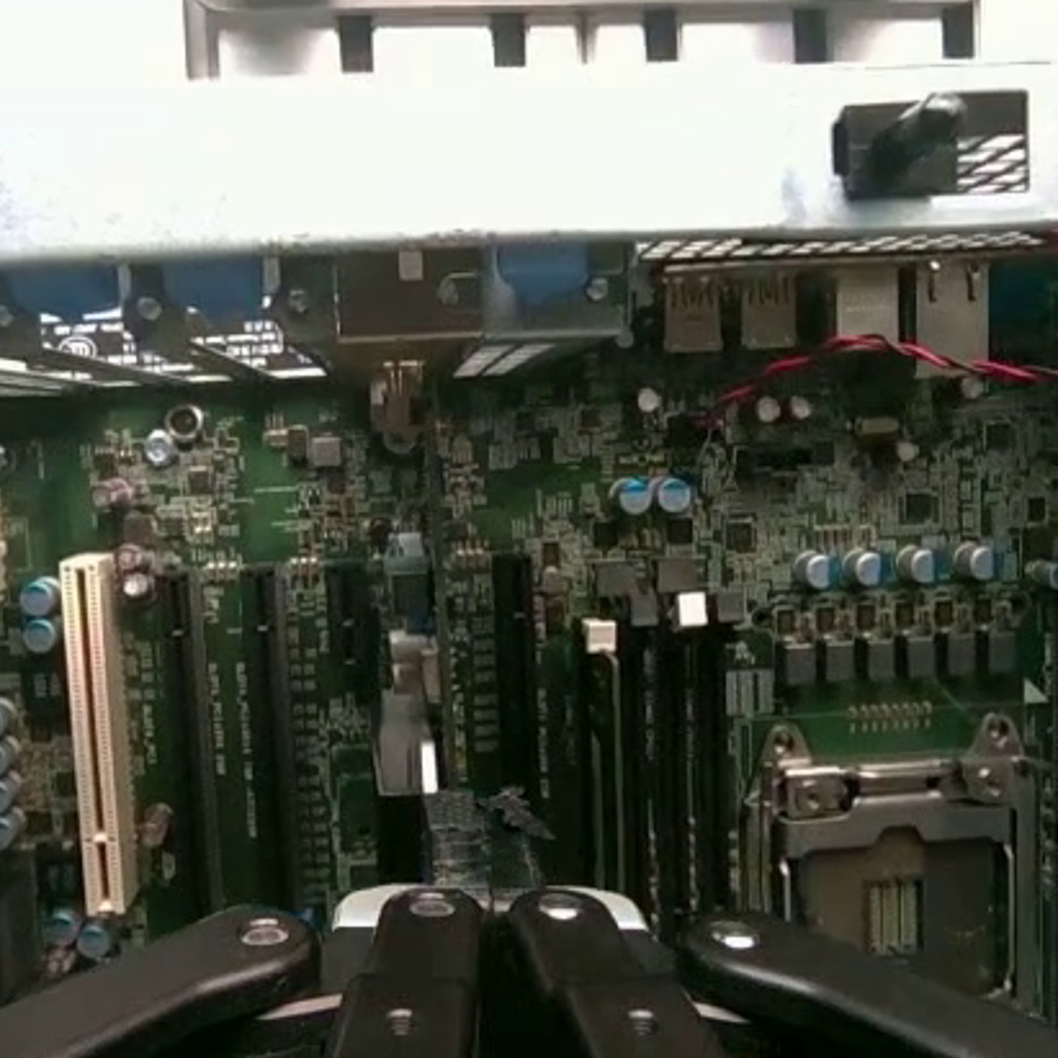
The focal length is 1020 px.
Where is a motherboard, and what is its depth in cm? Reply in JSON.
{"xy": [665, 616], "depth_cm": 24.7}
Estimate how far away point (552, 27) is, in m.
0.26
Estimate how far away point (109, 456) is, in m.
0.25
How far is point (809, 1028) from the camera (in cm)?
9.2
